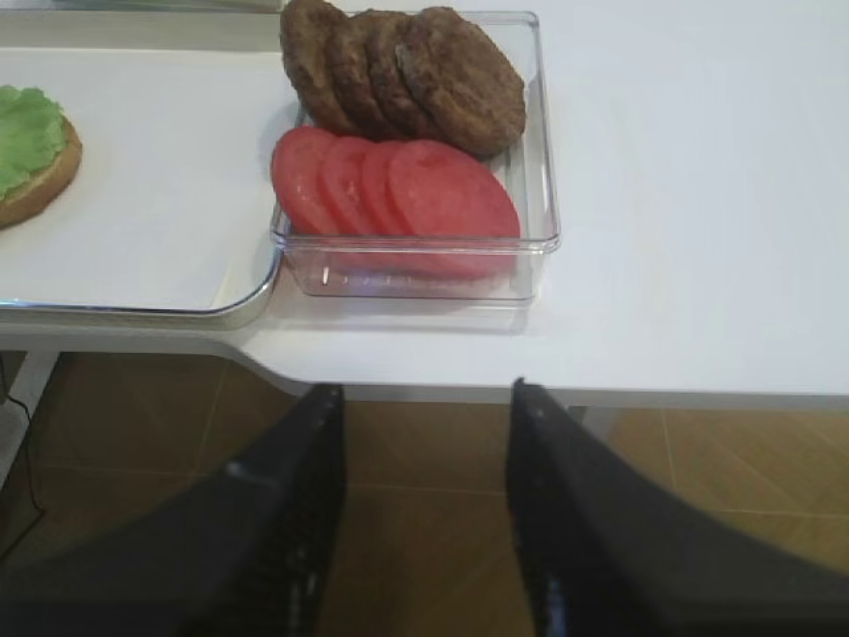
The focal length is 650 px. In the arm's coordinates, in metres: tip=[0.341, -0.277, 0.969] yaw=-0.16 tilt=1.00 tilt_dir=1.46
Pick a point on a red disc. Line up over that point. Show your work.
Red disc: at (301, 149)
Spot straight below the gripper: (453, 600)
Gap right in the picture ≈ -0.068 m
Gap up in the picture ≈ 0.194 m
Picture right, in the arm's axes = (cos(yaw), sin(yaw)) = (cos(-0.16), sin(-0.16)) = (0.987, -0.159)
Picture up, in the arm's axes = (-sin(yaw), cos(yaw)) = (0.159, 0.987)
Move = gap right * picture right + gap up * picture up = -0.068 * (0.987, -0.159) + 0.194 * (0.159, 0.987) = (-0.036, 0.202) m
New position = tip + move = (0.341, -0.277) + (-0.036, 0.202) = (0.305, -0.075) m
Distance to move = sqrt((-0.036)^2 + 0.202^2) = 0.205 m
Lined up before moving (within 0.02 m)? 0.205 >= 0.02, so no
